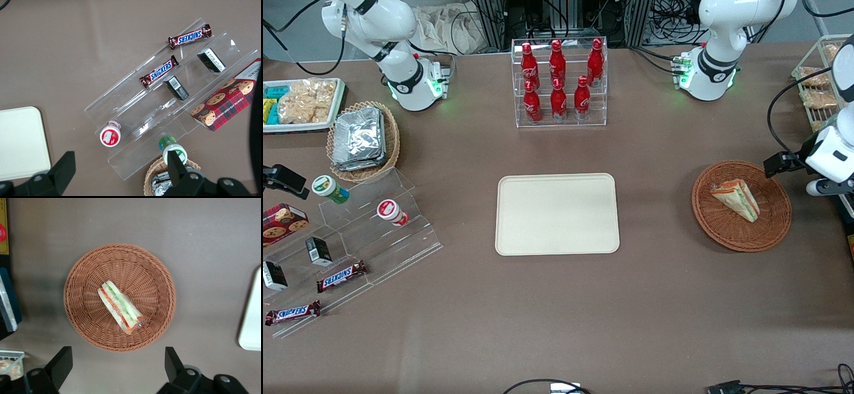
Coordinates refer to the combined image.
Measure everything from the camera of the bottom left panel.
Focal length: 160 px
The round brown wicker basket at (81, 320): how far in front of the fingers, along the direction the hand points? Approximately 28.3 centimeters
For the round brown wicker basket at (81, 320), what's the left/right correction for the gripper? Left by 12.9 centimeters
